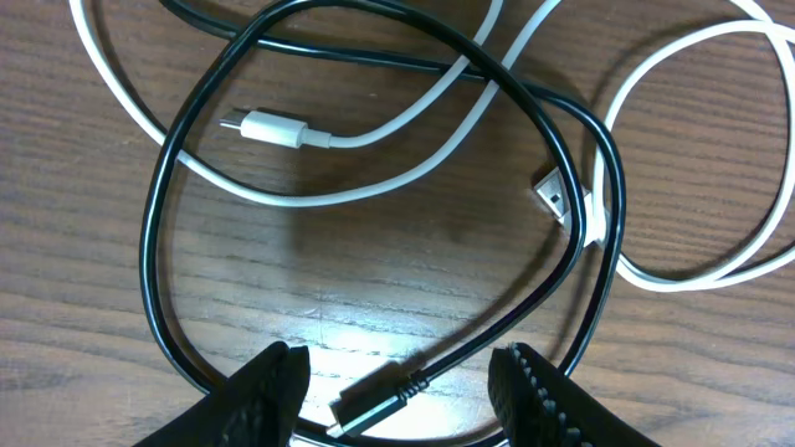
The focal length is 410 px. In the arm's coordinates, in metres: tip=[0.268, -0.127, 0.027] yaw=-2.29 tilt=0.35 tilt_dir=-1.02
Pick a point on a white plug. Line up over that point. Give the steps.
White plug: at (275, 129)
Going straight down, the gripper lands at: (384, 311)
Error right in the image ≈ -0.033 m
Error up in the image ≈ 0.057 m
Image right, in the arm's axes = (cos(yaw), sin(yaw)) = (cos(-2.29), sin(-2.29)) = (-0.659, -0.752)
Image up, in the arm's axes = (-sin(yaw), cos(yaw)) = (0.752, -0.659)
Move = error right × image right + error up × image up = -0.033 × (-0.659, -0.752) + 0.057 × (0.752, -0.659) = (0.065, -0.013) m
Goal = tip + move = (0.268, -0.127) + (0.065, -0.013) = (0.333, -0.140) m
Distance to move = √(0.065² + (-0.013)²) = 0.066 m
Lined up before the move (within 0.02 m)? 0.066 ≥ 0.02, so no
